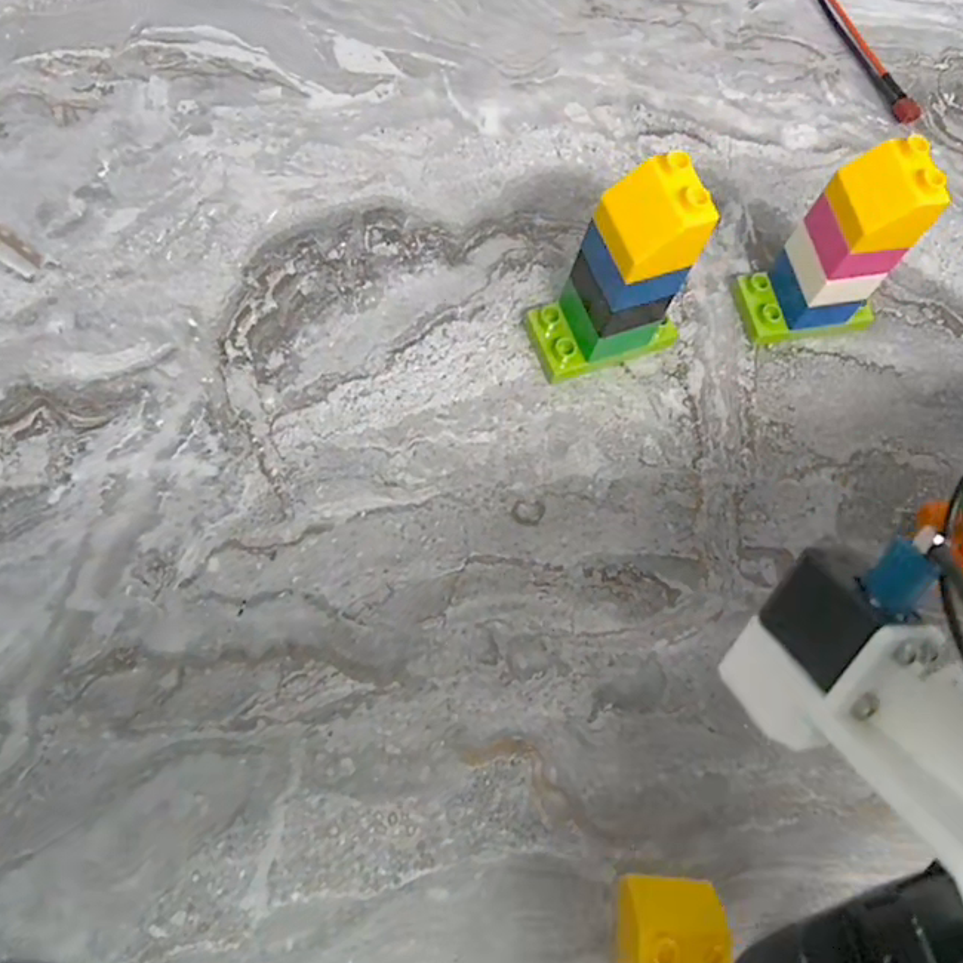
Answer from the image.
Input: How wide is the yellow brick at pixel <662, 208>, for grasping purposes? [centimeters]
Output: 4.2 centimeters
